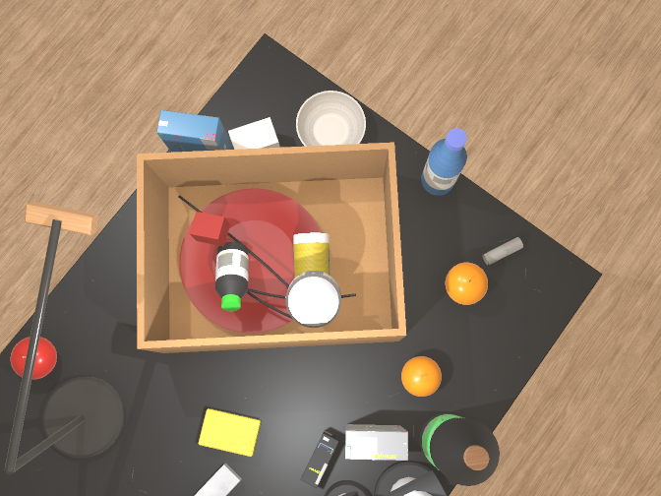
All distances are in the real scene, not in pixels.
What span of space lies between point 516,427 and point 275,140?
1.03m

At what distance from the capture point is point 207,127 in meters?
1.17

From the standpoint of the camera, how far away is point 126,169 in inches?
78.96

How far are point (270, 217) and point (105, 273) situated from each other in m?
0.30

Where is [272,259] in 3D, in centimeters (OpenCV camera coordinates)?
(-10.0, 2.0, 131.8)

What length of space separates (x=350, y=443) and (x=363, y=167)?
45.5cm

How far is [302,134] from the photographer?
1339 mm

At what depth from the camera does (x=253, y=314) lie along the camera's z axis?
1295 mm

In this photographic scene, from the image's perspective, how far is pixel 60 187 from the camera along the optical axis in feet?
6.56

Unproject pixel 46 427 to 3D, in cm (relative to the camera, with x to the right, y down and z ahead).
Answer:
(-46.7, 29.5, 126.5)

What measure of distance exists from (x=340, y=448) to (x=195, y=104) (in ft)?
3.66

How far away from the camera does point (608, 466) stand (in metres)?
1.85

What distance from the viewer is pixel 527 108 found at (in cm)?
201.4

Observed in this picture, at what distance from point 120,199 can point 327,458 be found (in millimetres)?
1069

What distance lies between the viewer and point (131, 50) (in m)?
2.06

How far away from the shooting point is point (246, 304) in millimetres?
1303

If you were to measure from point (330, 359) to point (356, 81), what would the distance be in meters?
0.98

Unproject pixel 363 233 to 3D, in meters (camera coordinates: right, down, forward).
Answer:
(0.058, -0.025, 1.327)
